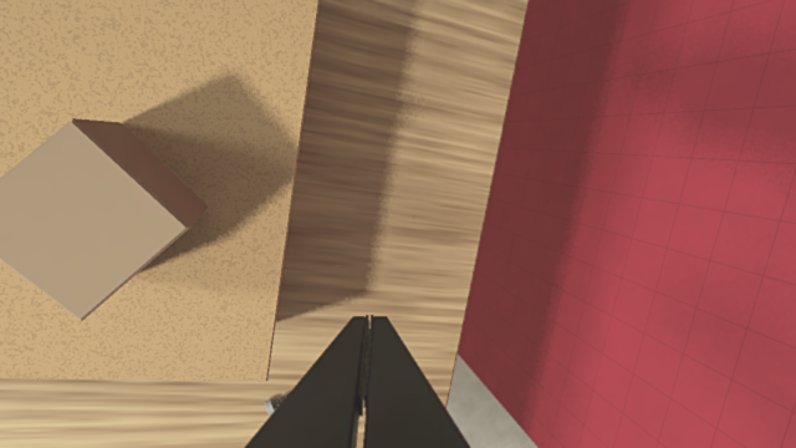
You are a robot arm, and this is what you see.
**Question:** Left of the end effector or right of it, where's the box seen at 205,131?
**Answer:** Left

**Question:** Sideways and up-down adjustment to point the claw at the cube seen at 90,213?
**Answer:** Left by 82 mm, up by 32 mm

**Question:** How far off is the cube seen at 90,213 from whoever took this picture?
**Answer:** 129 mm

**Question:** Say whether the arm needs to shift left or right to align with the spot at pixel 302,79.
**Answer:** Left

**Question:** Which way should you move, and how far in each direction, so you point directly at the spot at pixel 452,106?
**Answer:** Right by 41 mm, up by 32 mm

